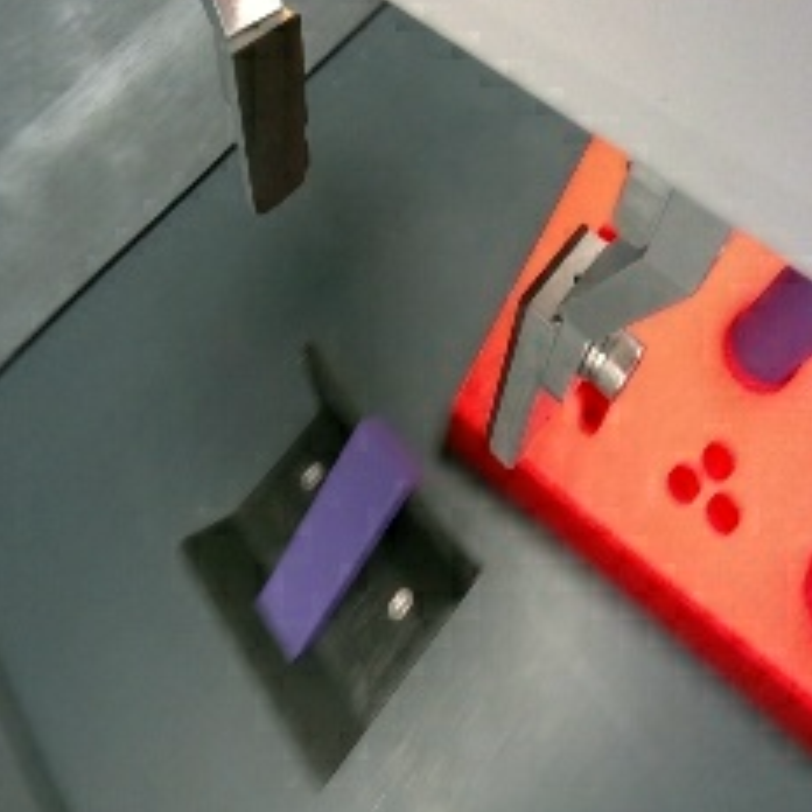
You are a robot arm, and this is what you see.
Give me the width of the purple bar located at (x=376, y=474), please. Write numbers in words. three centimetres
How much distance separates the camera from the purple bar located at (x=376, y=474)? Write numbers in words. twenty-six centimetres
